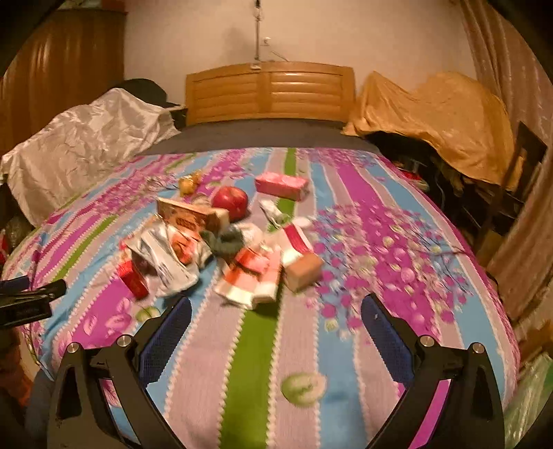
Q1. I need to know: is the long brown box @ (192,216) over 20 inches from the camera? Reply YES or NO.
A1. NO.

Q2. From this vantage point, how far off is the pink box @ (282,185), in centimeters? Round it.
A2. It's about 50 centimeters away.

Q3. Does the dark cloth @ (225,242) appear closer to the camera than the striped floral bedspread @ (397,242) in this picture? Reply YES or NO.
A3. YES.

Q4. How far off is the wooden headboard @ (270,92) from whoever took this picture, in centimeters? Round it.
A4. Around 151 centimeters.

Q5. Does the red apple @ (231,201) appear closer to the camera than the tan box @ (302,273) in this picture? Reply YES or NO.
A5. NO.

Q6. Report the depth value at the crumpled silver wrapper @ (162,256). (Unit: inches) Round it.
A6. Close to 11 inches.

